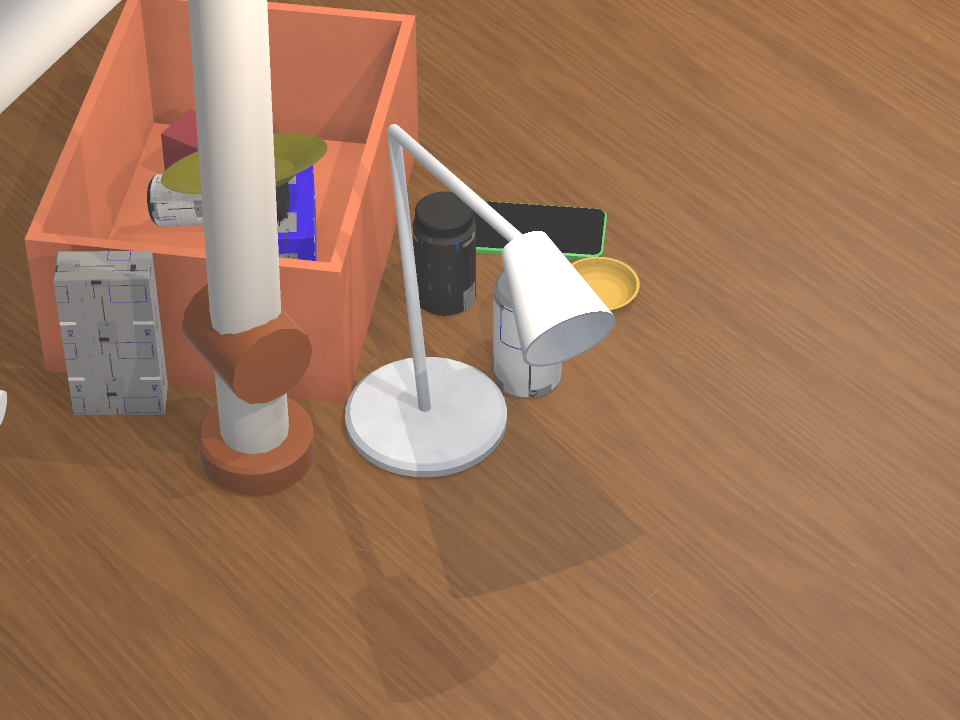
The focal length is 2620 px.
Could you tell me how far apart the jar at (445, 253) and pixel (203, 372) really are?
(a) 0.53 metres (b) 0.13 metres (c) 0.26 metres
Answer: (c)
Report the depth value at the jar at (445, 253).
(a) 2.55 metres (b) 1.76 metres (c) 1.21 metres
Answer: (a)
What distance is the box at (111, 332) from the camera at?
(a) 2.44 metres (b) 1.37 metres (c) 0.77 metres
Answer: (a)
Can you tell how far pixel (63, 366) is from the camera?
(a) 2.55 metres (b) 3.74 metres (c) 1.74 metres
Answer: (a)
